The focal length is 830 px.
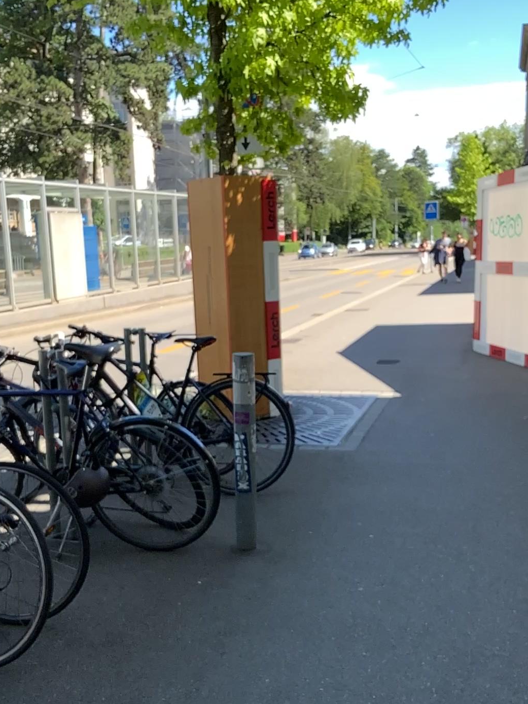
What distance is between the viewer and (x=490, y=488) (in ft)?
15.5

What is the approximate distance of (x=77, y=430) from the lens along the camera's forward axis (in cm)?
387

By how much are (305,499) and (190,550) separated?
0.95m

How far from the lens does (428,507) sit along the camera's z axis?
175 inches

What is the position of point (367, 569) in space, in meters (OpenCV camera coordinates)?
(0.46, 0.96, 3.64)

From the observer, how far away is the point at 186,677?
9.04 feet

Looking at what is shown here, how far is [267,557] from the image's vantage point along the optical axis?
3.83m

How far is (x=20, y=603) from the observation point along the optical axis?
11.1 ft

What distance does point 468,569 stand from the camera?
11.8ft

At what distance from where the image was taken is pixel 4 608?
3343 mm

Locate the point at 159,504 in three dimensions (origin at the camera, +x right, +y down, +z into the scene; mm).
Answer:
(-501, 727, 3916)

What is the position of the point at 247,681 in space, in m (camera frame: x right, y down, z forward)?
(-0.05, 1.10, 2.72)

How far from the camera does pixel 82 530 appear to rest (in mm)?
3159
